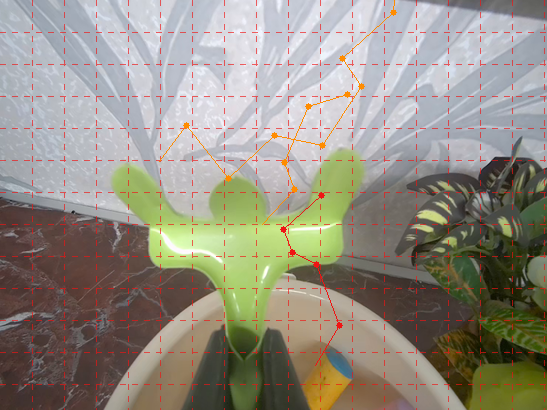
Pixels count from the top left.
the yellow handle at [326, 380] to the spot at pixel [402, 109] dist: 29.7 cm
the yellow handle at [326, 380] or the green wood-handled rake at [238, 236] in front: the green wood-handled rake
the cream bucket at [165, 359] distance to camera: 15.1 cm
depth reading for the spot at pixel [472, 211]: 19.5 cm
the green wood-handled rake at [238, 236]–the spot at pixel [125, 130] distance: 36.0 cm
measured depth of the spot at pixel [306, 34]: 28.0 cm
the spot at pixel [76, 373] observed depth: 26.9 cm
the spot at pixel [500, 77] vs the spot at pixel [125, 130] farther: the spot at pixel [125, 130]
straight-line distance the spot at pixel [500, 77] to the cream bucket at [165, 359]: 41.7 cm
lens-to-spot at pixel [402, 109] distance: 32.8 cm
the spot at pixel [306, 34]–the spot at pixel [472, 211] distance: 22.7 cm
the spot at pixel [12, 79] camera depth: 31.3 cm
